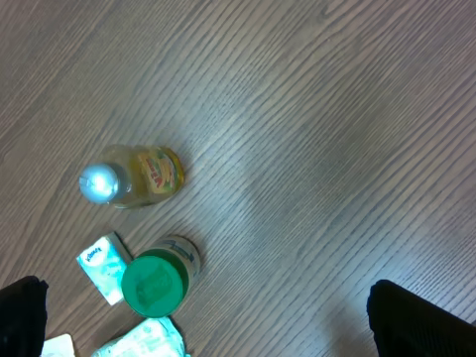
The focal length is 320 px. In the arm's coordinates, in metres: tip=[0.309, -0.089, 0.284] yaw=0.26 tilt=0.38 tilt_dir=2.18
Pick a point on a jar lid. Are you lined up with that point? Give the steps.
Jar lid: pixel (153, 289)
Where the gripper would land: (250, 188)
Gap right in the image ~ -0.093 m
Gap up in the image ~ -0.095 m
Image right, in the arm's axes = (cos(yaw), sin(yaw)) = (cos(0.26), sin(0.26)) = (0.966, 0.257)
Image up, in the arm's axes = (-sin(yaw), cos(yaw)) = (-0.257, 0.966)
Move = gap right * image right + gap up * image up = -0.093 * (0.966, 0.257) + (-0.095) * (-0.257, 0.966) = (-0.065, -0.116) m
Goal = tip + move = (0.309, -0.089) + (-0.065, -0.116) = (0.244, -0.205) m
Distance to move = sqrt((-0.065)**2 + (-0.116)**2) = 0.133 m
Lined up (within 0.02 m)? 0.133 >= 0.02, so no
